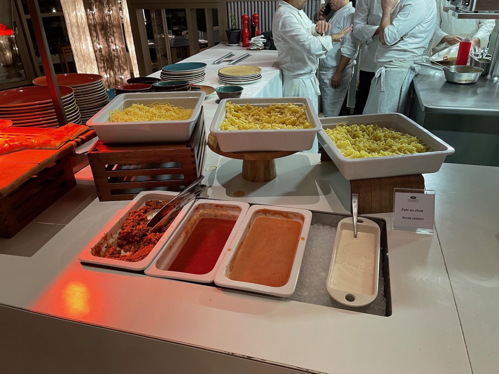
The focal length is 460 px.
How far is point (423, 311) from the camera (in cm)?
96.4
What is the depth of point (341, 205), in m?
1.280
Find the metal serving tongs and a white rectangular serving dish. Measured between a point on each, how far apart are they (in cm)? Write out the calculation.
Metal serving tongs: at (173, 205), depth ≈ 124.1 cm
White rectangular serving dish: at (386, 161), depth ≈ 117.6 cm
Offset across the image ≈ 56.4 cm
Depth offset = 124.1 - 117.6 = 6.5 cm
Straight-line distance = √(offset across the image² + depth offset²) = √(56.4² + 6.5²) = 56.8 cm
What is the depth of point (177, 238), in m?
1.164
